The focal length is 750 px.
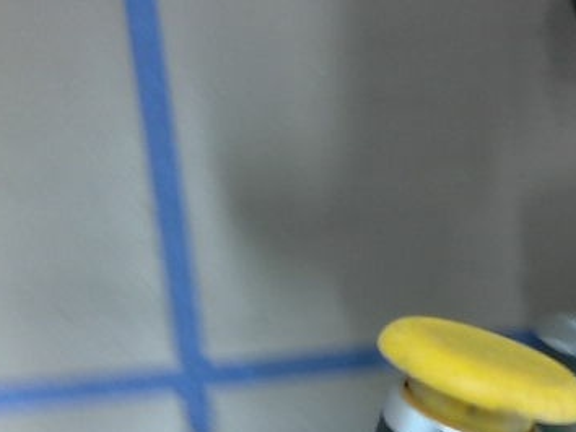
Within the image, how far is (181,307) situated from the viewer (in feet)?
0.86

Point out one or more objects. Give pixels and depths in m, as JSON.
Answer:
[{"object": "yellow-capped button", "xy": [475, 385], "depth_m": 0.130}]

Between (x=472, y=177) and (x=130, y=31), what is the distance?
0.12 m

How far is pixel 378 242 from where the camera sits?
25.8 cm

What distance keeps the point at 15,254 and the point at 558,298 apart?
187mm

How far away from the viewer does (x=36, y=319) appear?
26.1 cm

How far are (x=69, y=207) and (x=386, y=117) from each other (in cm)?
10.8

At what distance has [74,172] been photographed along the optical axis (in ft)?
0.83

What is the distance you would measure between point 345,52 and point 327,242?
0.208ft

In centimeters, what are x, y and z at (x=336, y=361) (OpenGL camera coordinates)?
(1.7, -5.2, -26.5)

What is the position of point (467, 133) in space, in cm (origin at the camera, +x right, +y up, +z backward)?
(6.0, 2.8, -25.1)

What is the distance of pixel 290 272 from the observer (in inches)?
10.21

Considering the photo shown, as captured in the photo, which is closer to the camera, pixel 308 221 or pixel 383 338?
pixel 383 338

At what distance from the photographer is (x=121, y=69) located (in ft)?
0.81

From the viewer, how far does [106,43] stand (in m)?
0.24

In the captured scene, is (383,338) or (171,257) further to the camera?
(171,257)

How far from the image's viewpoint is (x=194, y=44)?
246 millimetres

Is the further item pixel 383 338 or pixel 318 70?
pixel 318 70
